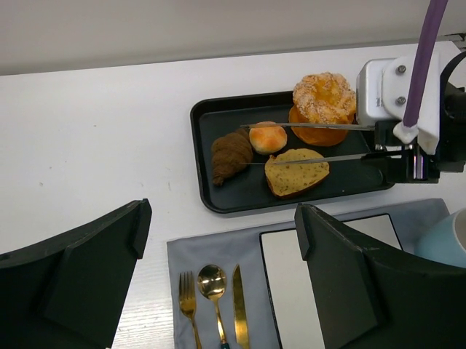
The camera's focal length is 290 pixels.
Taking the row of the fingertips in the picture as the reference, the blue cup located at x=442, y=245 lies below it.
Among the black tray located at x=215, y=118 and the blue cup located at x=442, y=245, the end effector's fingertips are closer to the blue cup.
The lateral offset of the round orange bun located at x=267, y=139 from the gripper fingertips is 6.3 cm right.
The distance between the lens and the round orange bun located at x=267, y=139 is 49.3 cm.
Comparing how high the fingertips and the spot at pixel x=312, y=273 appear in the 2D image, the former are higher.
